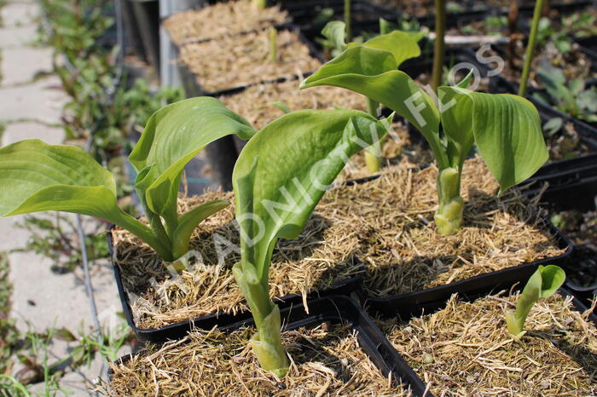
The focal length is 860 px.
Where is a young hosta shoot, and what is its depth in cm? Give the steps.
Pixel: (288, 199)
Edge pixels: (252, 348), (316, 112)
Apparent size = sqrt((316 - 252)**2 + (348 - 112)**2) = 245 px
True size ~ 10.4 cm
Depth = focal length * true size / apparent size = 860 * 10.4 / 245 = 36.5 cm
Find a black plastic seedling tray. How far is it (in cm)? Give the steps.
Pixel: (215, 317)
Edge pixels: (123, 312), (358, 286)
Apparent size = sqrt((358 - 123)**2 + (312 - 286)**2) = 236 px
True size ~ 11.5 cm
Depth = focal length * true size / apparent size = 860 * 11.5 / 236 = 41.9 cm
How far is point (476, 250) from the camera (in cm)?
46.5
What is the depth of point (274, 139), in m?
0.37
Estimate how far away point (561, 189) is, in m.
0.55
